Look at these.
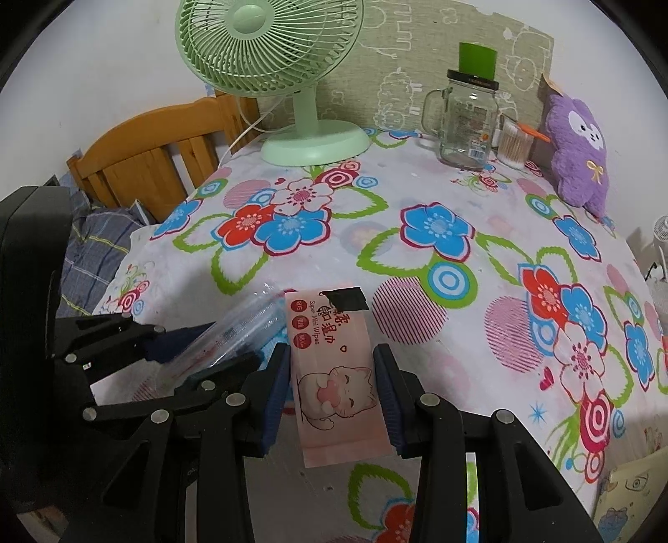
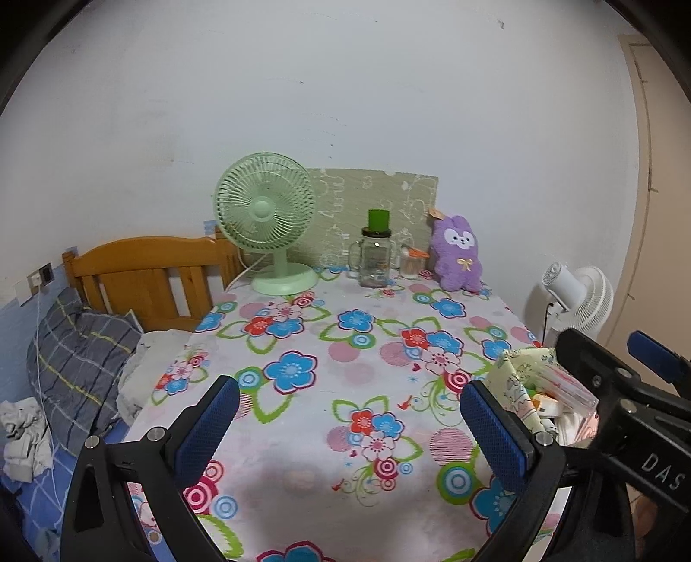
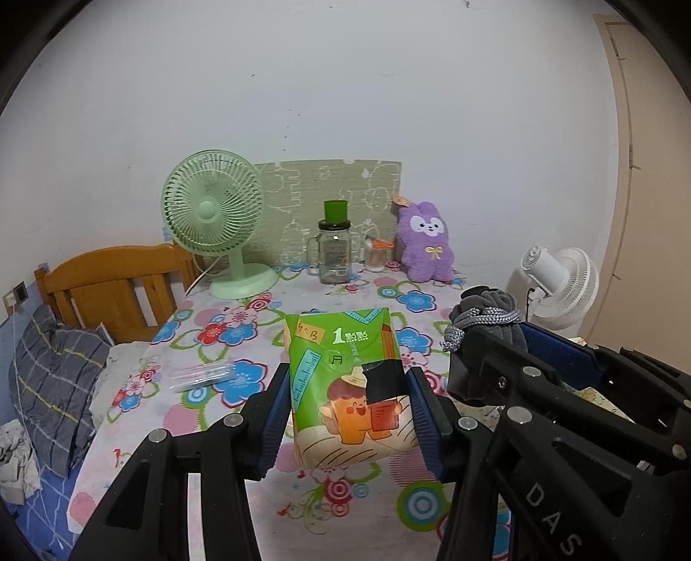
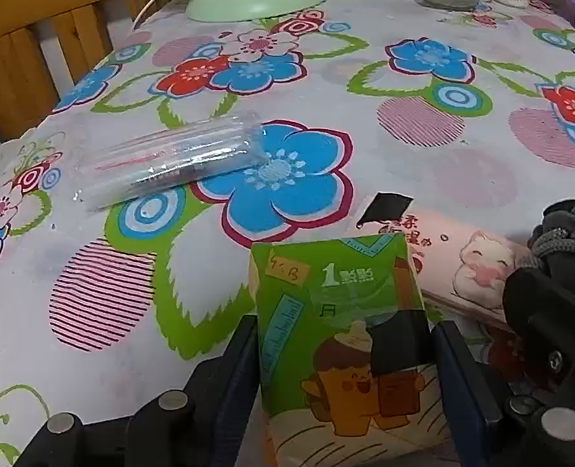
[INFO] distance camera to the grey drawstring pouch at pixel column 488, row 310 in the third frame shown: 119 millimetres.
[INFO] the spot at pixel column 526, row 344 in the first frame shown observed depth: 146 millimetres.
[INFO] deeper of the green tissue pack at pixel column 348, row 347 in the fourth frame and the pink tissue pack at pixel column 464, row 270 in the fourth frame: The pink tissue pack.
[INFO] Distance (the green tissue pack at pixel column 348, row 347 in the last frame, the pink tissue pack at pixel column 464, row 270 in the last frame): 65 millimetres.
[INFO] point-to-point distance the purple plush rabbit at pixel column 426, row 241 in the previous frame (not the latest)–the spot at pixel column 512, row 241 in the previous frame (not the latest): 403 millimetres.
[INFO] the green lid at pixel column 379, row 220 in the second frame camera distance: 596 millimetres.
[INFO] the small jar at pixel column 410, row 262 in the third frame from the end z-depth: 692 millimetres.
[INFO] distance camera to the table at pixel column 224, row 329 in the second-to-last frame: 457 millimetres.
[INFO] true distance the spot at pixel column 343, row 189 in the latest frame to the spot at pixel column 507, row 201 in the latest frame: 83 millimetres.
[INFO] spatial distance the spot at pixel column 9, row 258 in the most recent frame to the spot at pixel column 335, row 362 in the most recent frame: 192 millimetres.
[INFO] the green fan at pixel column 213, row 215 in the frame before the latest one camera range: 423 millimetres.
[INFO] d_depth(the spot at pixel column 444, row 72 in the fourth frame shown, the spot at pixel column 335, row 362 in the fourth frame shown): 163 millimetres.
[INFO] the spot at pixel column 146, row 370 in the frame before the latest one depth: 341 millimetres.
